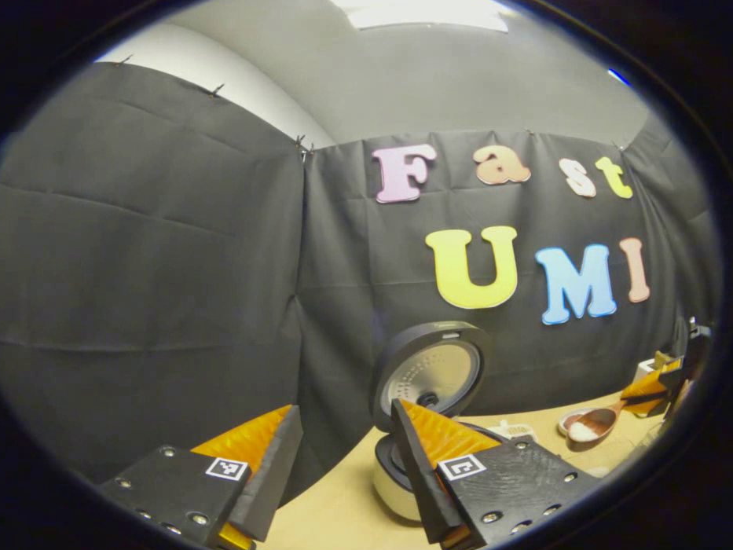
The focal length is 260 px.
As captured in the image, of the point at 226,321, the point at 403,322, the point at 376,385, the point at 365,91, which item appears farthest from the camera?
the point at 365,91

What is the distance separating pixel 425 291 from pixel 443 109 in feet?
8.554

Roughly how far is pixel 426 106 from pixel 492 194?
2.145 m

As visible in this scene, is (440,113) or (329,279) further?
(440,113)

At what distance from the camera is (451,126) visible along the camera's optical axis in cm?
241.4

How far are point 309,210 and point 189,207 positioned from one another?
582mm

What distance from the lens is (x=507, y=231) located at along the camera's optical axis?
2.735ft

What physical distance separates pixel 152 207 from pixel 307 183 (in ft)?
2.667

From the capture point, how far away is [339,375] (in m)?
0.889

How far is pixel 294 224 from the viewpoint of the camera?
3.510 feet

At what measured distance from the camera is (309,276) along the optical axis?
1001mm

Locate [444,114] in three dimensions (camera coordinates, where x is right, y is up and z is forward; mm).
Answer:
(945, 2078, 2216)

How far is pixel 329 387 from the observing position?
0.889 meters

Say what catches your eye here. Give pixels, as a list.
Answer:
- spoon [591,424]
- cooker [392,481]
- worktop [329,520]

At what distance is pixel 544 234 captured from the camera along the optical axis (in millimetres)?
806

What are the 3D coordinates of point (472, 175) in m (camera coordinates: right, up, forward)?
(0.477, 0.494, 0.958)

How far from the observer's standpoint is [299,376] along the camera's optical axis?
91.3cm

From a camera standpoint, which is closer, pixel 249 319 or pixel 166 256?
pixel 166 256
